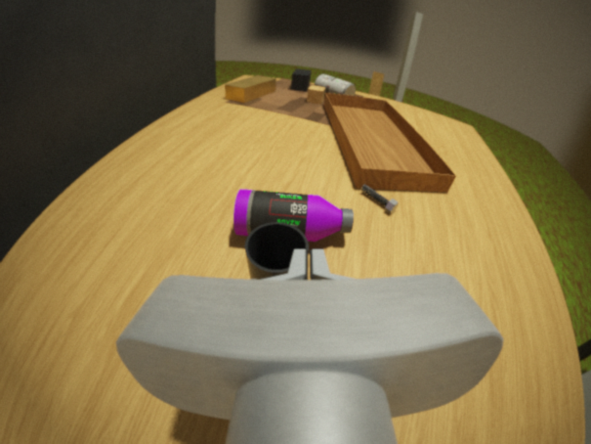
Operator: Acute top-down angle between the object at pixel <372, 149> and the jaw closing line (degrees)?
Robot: around 85°
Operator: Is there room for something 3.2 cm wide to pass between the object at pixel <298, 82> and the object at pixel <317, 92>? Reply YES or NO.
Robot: YES
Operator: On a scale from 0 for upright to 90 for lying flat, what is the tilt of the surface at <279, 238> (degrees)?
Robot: around 0°
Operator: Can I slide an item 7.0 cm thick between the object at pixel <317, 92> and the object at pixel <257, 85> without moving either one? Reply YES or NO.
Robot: YES
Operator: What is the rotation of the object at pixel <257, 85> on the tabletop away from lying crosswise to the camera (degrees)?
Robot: around 58°
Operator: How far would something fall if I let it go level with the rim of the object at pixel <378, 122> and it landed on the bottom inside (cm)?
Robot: around 3.8 cm
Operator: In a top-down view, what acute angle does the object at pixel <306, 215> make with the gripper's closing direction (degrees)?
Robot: around 1°
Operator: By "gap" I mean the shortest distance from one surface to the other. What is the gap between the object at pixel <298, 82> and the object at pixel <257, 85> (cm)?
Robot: around 5.5 cm
